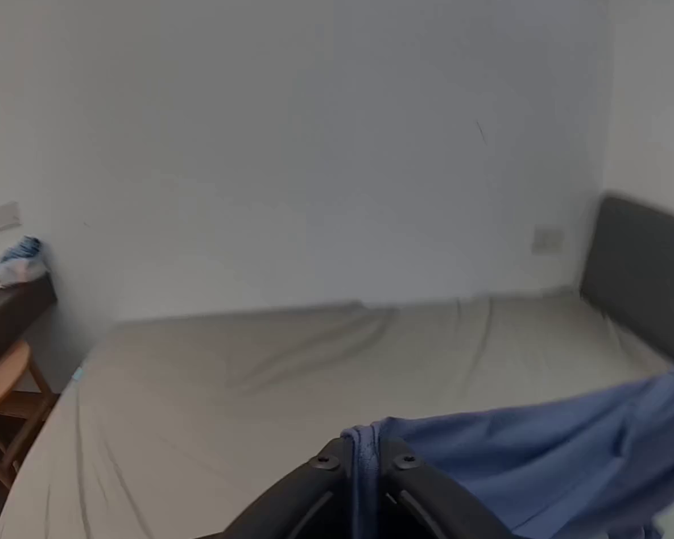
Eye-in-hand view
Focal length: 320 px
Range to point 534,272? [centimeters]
119.5 cm
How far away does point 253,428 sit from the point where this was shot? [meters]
0.643 m
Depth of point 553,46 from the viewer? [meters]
0.848 m
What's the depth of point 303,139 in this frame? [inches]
36.4 in
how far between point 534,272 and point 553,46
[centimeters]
93.4 cm
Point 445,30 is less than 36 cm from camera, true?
no
